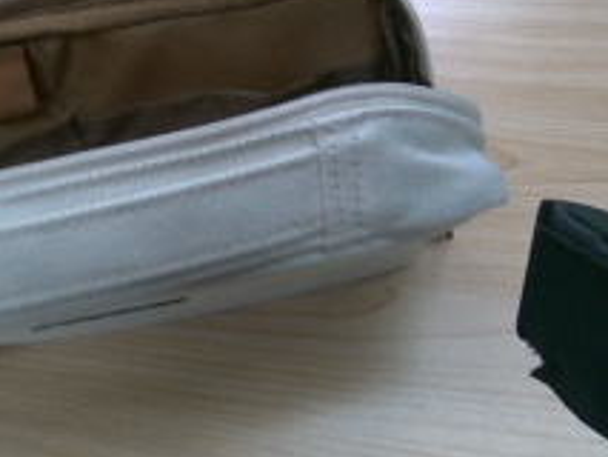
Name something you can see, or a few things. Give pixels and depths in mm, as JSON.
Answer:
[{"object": "pouch", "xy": [158, 229], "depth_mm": 152}]

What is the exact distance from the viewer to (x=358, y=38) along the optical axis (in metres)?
0.200

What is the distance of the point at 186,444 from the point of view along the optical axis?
211 millimetres

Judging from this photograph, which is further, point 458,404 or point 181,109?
point 458,404

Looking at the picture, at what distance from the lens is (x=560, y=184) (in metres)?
0.261

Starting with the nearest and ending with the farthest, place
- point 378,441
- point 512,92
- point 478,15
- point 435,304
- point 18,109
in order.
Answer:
1. point 18,109
2. point 378,441
3. point 435,304
4. point 512,92
5. point 478,15

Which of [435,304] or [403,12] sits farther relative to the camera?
[435,304]

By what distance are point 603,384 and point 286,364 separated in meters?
0.148

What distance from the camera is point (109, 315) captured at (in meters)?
0.160

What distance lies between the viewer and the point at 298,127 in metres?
0.155

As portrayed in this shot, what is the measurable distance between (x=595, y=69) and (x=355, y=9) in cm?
14.3

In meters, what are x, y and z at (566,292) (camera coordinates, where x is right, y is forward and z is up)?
(0.034, 0.089, -0.008)

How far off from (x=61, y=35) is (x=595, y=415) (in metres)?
0.156

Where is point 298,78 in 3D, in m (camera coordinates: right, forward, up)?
(-0.002, 0.203, 0.049)

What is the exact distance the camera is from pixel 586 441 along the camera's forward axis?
0.718ft

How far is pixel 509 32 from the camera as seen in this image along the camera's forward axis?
0.976ft

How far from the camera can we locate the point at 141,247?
152 millimetres

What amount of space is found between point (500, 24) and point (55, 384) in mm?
249
